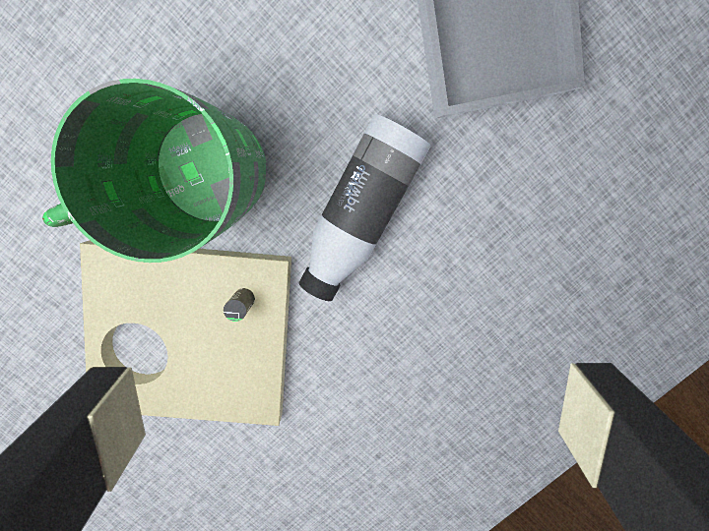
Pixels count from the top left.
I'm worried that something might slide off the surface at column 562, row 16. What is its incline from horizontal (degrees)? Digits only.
90

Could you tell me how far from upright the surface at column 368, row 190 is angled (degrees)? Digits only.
84

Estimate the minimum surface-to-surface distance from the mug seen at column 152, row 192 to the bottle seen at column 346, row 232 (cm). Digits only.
4.8

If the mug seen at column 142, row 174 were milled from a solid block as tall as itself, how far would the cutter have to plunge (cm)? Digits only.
12.1

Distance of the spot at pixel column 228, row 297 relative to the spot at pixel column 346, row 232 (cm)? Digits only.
11.4

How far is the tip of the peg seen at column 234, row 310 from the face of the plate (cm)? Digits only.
3.1

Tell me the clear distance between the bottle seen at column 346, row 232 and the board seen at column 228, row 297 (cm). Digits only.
1.0

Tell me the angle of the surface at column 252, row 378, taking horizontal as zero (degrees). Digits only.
0

